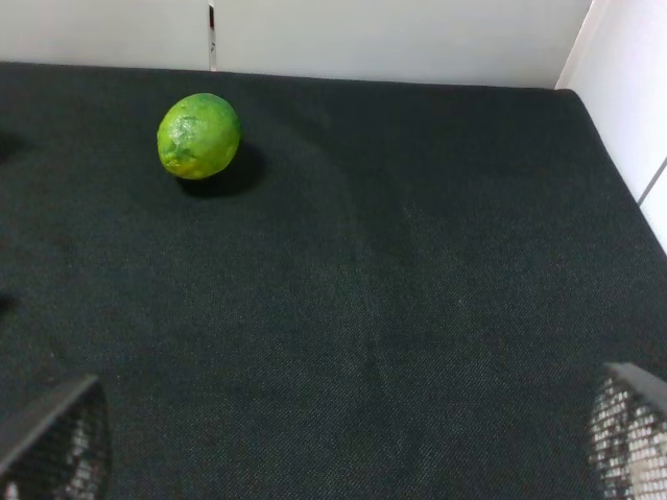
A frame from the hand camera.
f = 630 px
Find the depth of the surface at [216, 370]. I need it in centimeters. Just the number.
42.5

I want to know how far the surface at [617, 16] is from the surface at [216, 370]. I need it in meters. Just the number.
0.525

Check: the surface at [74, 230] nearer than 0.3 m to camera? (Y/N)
N.

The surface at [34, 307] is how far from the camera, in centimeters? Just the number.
44.1

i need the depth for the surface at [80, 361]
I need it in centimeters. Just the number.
41.7

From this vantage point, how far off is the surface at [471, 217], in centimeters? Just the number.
56.0

